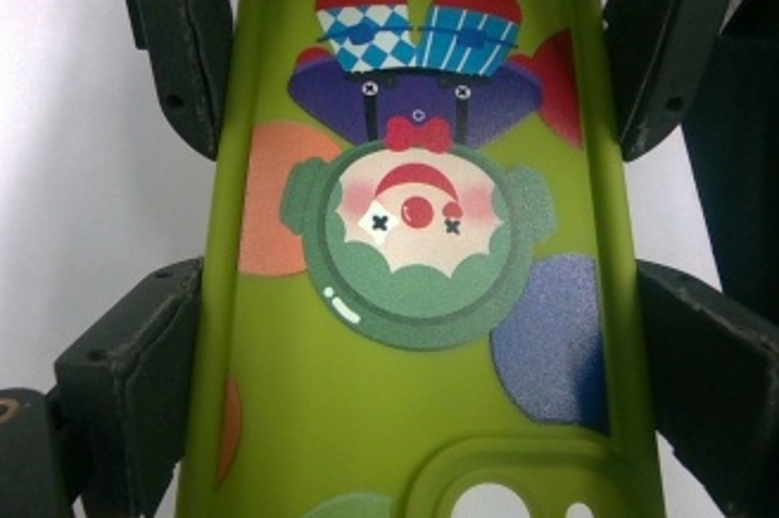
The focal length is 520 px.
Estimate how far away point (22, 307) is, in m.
0.156
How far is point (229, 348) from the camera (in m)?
0.078
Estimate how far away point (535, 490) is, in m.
0.072
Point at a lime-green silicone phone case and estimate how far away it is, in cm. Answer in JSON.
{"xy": [421, 402], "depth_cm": 7.6}
